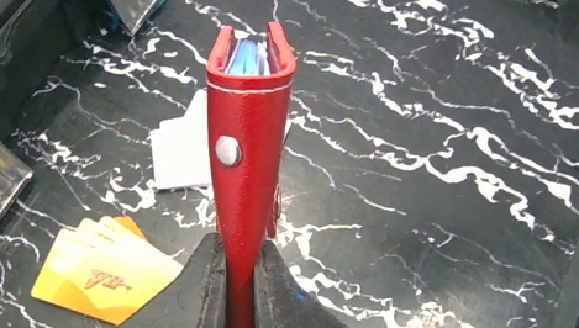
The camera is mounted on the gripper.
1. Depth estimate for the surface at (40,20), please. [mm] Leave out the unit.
377
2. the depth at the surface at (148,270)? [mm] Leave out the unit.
384
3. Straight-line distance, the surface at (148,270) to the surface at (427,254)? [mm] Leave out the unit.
215
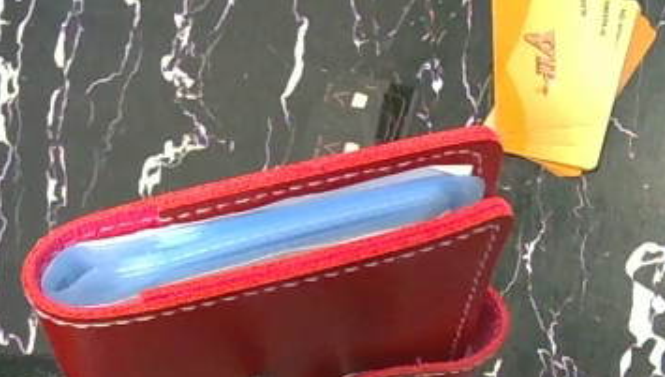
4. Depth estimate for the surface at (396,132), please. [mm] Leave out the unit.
472
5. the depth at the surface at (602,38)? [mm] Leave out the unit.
420
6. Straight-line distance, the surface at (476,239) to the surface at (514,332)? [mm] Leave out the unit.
320
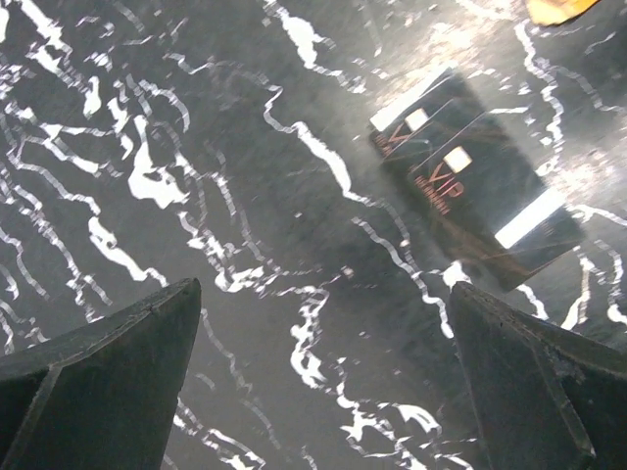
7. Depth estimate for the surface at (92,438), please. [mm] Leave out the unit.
84
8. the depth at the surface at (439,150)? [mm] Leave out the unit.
225
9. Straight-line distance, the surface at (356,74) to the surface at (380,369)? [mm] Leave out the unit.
173
